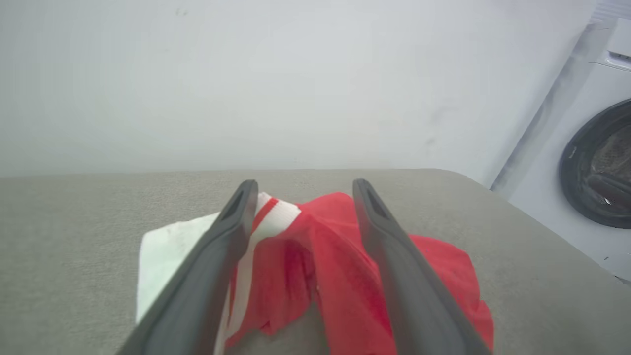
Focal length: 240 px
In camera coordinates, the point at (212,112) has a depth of 0.530 metres.
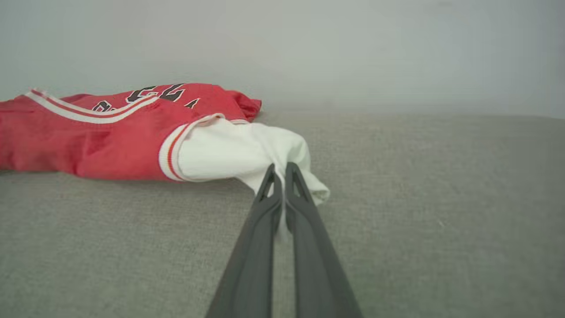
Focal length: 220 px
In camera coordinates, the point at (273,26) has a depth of 0.305 metres.
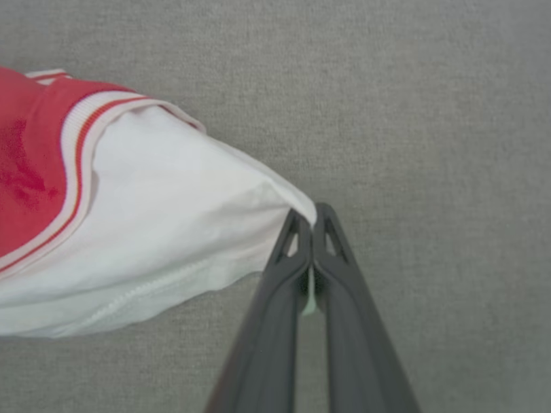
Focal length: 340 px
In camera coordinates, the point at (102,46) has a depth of 0.201 metres.
